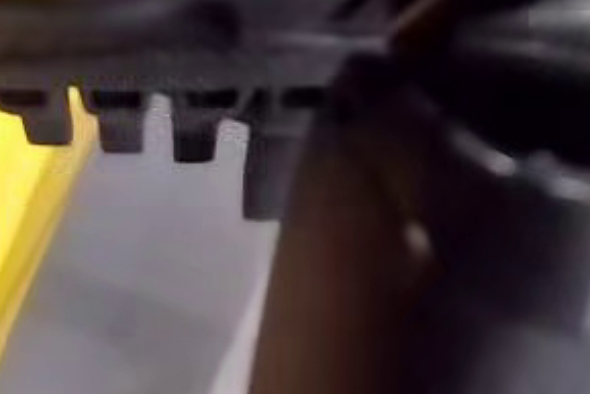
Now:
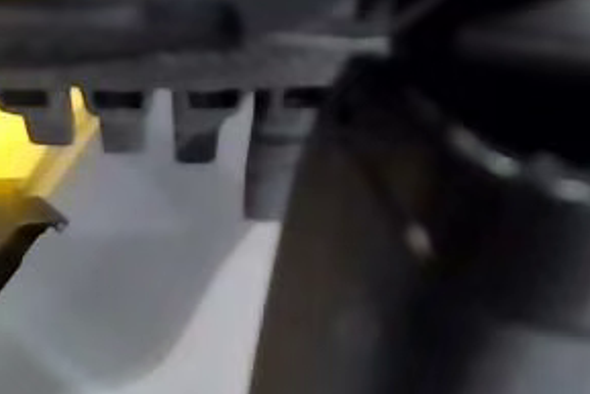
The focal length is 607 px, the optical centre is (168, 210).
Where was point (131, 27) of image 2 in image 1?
on the gripper
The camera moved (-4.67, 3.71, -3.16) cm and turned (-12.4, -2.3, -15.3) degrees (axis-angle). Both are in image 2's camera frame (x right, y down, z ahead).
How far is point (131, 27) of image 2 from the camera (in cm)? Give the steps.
In image 1: it moves with the camera, so can't triangulate
Estimated depth ≈ 6.0 cm
